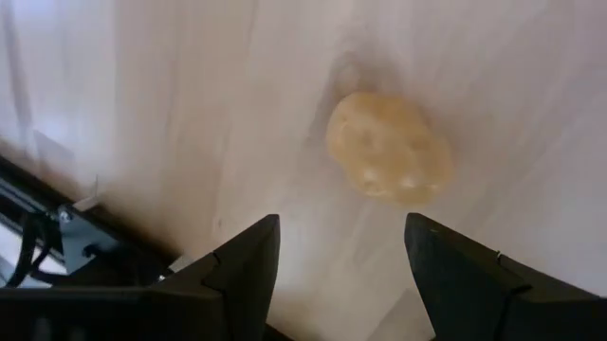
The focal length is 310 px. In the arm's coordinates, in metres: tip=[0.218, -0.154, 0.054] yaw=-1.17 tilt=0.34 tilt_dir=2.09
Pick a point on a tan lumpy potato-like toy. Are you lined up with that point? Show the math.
Tan lumpy potato-like toy: at (393, 156)
Spot straight below the gripper: (363, 169)
Error right in the image: about 0.015 m
Error up in the image: about 0.018 m
Image right, in the arm's axes = (cos(yaw), sin(yaw)) = (cos(-1.17), sin(-1.17)) = (0.390, -0.921)
Image up, in the arm's axes = (-sin(yaw), cos(yaw)) = (0.921, 0.390)
Move = error right * image right + error up * image up = 0.015 * (0.390, -0.921) + 0.018 * (0.921, 0.390) = (0.022, -0.007) m
Target = tip + move = (0.218, -0.154) + (0.022, -0.007) = (0.240, -0.161) m
Length of the move = sqrt(0.022^2 + (-0.007)^2) = 0.023 m
Lined up (within 0.02 m)? 0.023 >= 0.02, so no
